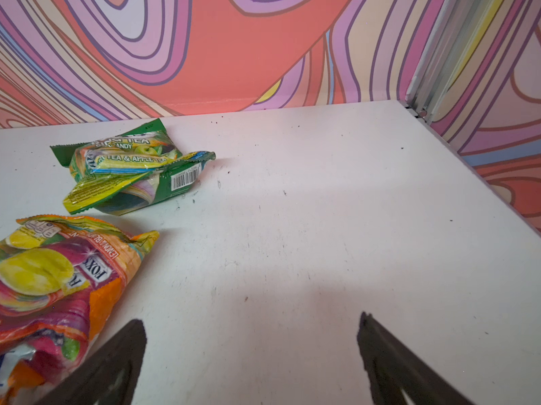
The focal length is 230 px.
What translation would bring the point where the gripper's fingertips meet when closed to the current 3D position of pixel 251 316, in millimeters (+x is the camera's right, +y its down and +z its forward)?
(-4, 27, 68)

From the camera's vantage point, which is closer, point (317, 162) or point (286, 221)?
point (286, 221)

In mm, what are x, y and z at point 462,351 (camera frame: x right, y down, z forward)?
(119, 87, 155)

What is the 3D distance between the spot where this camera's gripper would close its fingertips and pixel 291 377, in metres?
0.072

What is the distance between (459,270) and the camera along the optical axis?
19.1 centimetres

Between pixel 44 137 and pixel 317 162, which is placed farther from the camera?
pixel 44 137

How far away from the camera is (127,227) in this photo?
0.696ft

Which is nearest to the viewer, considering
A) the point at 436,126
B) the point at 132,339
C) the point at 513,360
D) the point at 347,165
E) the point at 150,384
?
the point at 132,339

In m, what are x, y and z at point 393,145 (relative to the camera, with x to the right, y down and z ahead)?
(0.152, -0.066, 0.301)

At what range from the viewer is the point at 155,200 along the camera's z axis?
0.217 meters

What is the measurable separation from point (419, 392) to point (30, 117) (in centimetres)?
59.2

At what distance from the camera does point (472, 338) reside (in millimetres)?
160

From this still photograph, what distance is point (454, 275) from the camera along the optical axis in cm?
18.8

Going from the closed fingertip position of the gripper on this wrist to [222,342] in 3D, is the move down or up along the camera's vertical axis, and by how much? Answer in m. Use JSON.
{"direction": "down", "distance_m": 0.038}

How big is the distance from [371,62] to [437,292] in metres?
0.339

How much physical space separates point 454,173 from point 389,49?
21.8cm

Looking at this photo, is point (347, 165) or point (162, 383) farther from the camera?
point (347, 165)

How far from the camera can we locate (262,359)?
146 mm

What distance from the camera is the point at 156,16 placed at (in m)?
0.304

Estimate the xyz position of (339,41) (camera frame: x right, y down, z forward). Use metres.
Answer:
(0.101, -0.228, 0.354)

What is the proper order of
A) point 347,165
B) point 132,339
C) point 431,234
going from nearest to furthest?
point 132,339
point 431,234
point 347,165

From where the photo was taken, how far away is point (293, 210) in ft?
0.750

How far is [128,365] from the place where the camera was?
0.077m

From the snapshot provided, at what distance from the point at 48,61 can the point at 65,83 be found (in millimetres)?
32

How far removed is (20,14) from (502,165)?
0.666 meters

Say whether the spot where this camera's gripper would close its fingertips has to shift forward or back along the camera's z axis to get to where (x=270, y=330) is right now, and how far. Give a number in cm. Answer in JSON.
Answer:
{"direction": "forward", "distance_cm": 6.3}

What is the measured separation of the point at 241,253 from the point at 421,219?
0.168 meters
